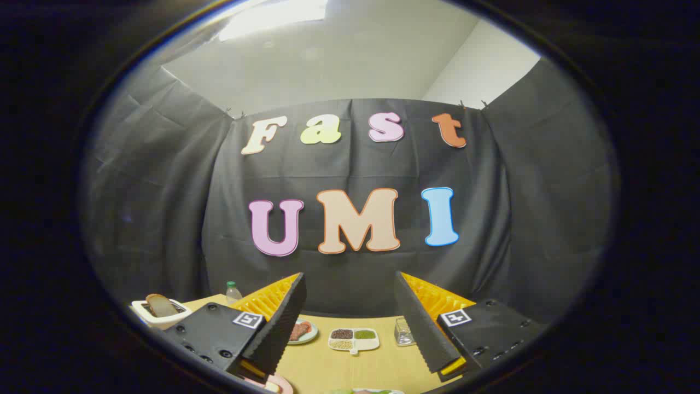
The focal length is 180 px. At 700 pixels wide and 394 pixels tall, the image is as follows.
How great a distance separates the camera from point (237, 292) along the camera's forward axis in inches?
17.18

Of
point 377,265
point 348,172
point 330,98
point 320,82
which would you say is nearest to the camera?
point 377,265

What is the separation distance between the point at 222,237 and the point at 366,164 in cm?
89.6

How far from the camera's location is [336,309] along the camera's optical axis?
671mm

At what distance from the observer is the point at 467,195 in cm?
74.4

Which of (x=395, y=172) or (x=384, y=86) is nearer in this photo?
(x=395, y=172)

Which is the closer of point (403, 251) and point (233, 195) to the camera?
point (403, 251)

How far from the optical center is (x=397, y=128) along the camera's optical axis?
0.85 meters

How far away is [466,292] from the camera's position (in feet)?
2.07

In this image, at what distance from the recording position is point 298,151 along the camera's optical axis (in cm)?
86.4

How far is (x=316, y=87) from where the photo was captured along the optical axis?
1626 millimetres

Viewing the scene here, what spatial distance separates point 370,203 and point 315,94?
1.85 metres

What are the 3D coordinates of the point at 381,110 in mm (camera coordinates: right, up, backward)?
(156, 624, -900)

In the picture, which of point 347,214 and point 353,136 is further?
point 353,136

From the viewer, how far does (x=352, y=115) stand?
0.90 meters

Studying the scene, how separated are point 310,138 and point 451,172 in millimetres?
751

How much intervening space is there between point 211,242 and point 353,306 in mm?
877

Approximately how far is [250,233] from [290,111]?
2.887ft

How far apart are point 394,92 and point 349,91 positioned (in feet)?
1.81

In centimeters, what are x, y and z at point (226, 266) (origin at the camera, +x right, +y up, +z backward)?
(-70.6, -39.5, -74.2)

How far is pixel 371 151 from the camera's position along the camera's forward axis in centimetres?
83.2

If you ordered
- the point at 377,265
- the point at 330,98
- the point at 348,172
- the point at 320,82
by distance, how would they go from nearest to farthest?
the point at 377,265
the point at 348,172
the point at 320,82
the point at 330,98

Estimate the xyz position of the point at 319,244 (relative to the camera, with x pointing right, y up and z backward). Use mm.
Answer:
(-150, -201, -744)
